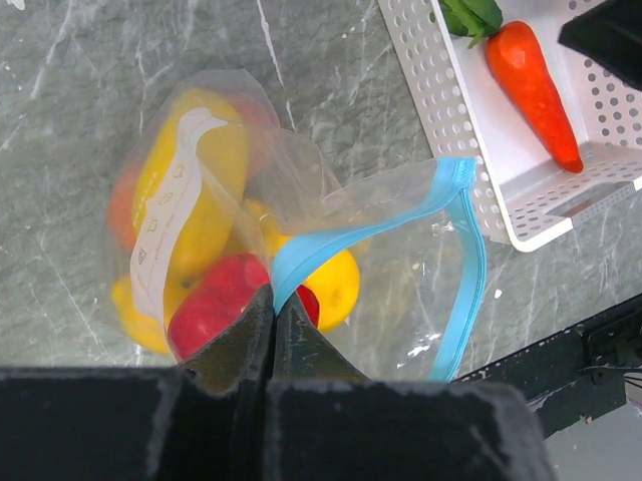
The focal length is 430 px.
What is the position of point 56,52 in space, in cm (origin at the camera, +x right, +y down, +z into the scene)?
(-20.1, -14.3, 31.7)

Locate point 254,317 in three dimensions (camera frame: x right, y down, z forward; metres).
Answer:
(-0.017, 0.019, 0.108)

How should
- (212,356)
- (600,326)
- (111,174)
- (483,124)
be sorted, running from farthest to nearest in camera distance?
1. (600,326)
2. (483,124)
3. (111,174)
4. (212,356)

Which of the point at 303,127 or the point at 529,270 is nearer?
the point at 303,127

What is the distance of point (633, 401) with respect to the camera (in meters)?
0.553

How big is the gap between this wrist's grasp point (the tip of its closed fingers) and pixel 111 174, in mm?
254

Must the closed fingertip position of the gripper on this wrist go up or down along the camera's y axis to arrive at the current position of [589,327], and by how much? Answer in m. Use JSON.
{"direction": "down", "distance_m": 0.083}

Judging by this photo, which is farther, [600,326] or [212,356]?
[600,326]

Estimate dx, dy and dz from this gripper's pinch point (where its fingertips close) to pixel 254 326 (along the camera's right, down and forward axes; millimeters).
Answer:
(-2, 2, -46)

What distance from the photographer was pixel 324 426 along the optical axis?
0.104 ft

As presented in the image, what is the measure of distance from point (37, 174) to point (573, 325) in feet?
1.859

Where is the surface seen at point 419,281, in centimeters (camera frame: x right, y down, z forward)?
(9.8, 4.1, 44.0)

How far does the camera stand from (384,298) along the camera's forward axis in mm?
427

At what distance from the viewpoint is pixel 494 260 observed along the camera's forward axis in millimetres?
467

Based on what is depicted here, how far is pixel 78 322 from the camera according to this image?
0.338 meters

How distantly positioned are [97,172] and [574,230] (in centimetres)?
49.3

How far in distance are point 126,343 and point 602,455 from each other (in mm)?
571

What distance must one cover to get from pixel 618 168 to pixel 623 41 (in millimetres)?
206

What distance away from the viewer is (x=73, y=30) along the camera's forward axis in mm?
320

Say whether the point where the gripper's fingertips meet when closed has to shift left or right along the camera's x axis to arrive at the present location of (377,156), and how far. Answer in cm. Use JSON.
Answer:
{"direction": "right", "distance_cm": 6.7}

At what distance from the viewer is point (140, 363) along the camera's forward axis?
1.173ft

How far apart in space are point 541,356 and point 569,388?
0.060 metres

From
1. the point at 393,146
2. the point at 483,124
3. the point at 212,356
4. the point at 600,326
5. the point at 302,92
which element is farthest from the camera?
the point at 600,326

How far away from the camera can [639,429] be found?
0.561 meters

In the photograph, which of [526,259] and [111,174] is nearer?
[111,174]

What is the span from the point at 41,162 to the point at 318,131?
0.227 metres

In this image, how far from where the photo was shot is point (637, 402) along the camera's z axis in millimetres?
554
